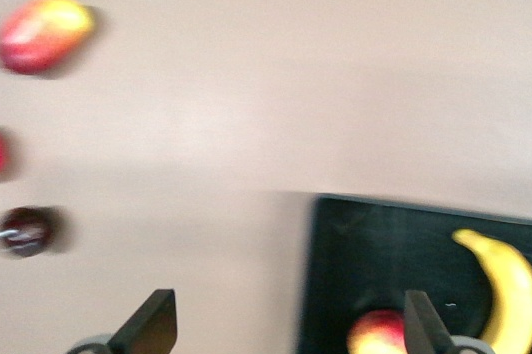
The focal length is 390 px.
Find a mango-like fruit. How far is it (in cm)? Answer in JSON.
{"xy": [43, 32], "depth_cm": 43.6}
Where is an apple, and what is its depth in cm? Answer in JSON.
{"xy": [379, 349], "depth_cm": 38.5}
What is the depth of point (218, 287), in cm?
47.5
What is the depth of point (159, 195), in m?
0.480
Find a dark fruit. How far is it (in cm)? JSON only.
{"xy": [26, 229], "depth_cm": 44.8}
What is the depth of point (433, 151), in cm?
43.7
